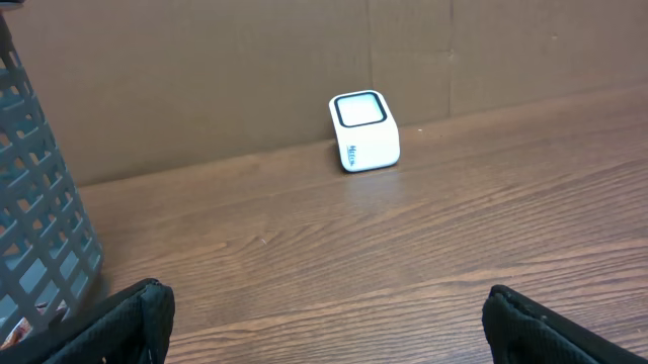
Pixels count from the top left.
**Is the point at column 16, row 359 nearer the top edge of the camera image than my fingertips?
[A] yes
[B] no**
[B]

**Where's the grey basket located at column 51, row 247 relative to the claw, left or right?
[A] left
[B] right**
[A]

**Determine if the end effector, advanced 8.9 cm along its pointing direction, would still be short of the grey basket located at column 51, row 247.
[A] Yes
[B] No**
[A]

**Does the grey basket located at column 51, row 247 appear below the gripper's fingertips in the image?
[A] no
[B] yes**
[A]

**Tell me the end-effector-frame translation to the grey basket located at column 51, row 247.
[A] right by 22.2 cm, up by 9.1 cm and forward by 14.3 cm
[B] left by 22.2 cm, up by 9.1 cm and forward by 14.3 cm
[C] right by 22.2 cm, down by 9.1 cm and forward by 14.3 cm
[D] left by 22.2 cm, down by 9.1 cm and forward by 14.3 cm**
[D]

